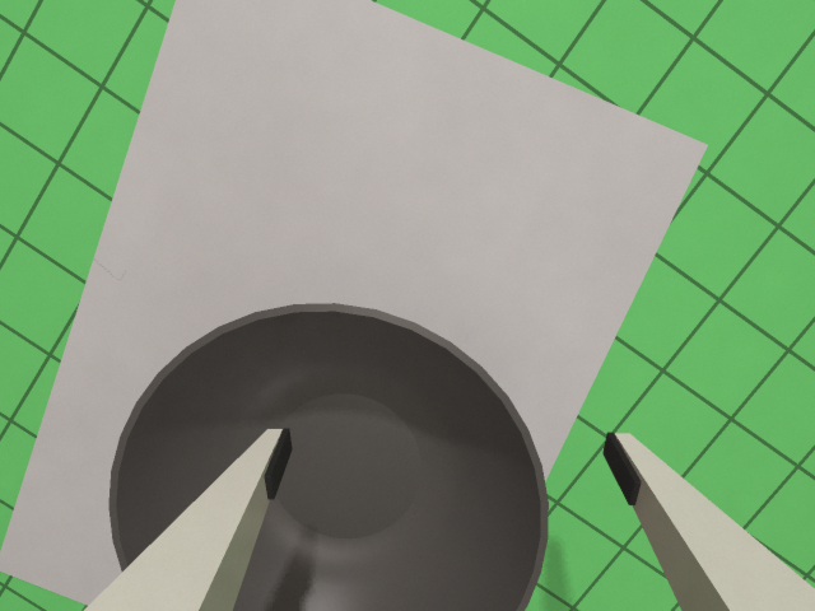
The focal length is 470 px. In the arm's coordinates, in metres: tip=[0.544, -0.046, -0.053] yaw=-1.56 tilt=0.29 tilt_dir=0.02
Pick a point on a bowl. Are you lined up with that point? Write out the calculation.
Bowl: at (364, 469)
Where the gripper would land: (440, 397)
Gap right in the picture ~ -0.035 m
Gap up in the picture ~ -0.041 m
Picture right, in the arm's axes = (cos(yaw), sin(yaw)) = (cos(-1.56), sin(-1.56)) = (0.011, -1.000)
Picture up, in the arm's axes = (-sin(yaw), cos(yaw)) = (1.000, 0.011)
Move = gap right * picture right + gap up * picture up = -0.035 * (0.011, -1.000) + (-0.041) * (1.000, 0.011) = (-0.041, 0.035) m
New position = tip + move = (0.544, -0.046) + (-0.041, 0.035) = (0.503, -0.011) m
Distance to move = sqrt((-0.041)**2 + 0.035**2) = 0.054 m
Lined up (within 0.02 m)? 0.054 >= 0.02, so no
